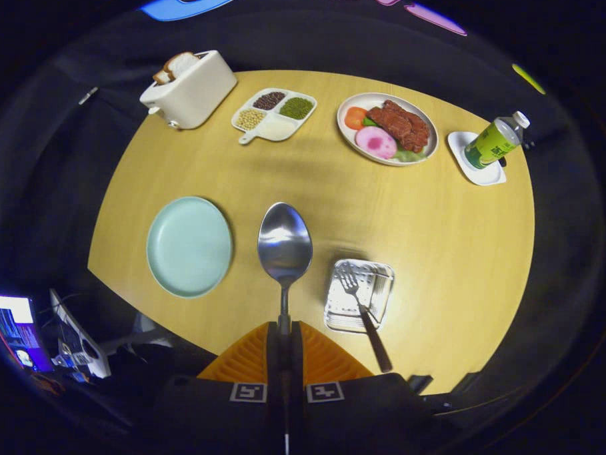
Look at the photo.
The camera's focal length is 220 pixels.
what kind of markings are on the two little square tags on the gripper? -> black and white blocky patterns
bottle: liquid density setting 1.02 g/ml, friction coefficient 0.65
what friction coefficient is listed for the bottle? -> the bottle's friction coefficient is listed as 0.65.
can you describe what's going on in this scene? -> a gripper with orange fingers is holding a metal spoon over a light wood table. around the table are a toaster with bread in it, a divided dish of grains or spices, a plate of food, a bottle on a small white dish, an empty pale green plate and a foil tray with a fork on it. the surroundings are mostly dark.
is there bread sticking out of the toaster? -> yes, there is
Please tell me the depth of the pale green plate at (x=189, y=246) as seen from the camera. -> 38.2 centimetres.
